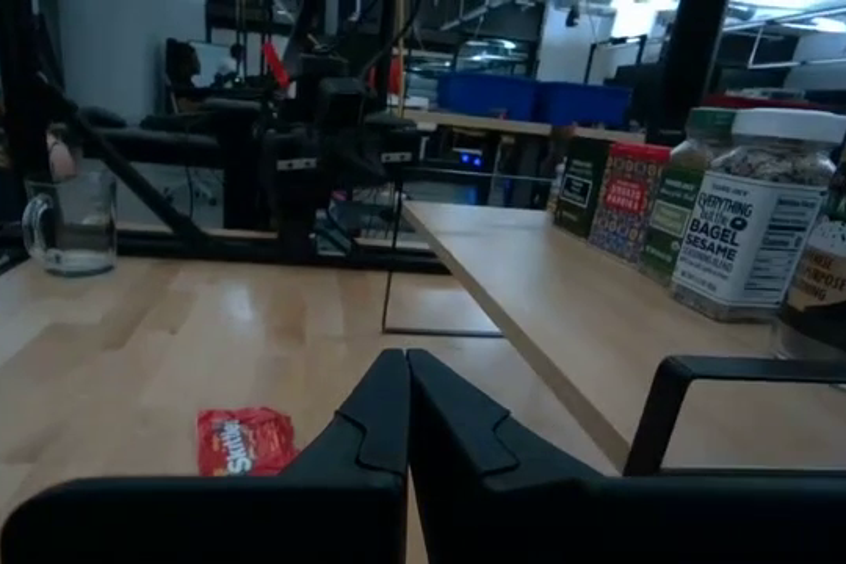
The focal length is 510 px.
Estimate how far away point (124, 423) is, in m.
0.376
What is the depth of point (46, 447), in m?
0.345
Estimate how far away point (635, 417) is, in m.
0.174
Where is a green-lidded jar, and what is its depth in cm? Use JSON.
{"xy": [705, 143], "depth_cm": 29.6}
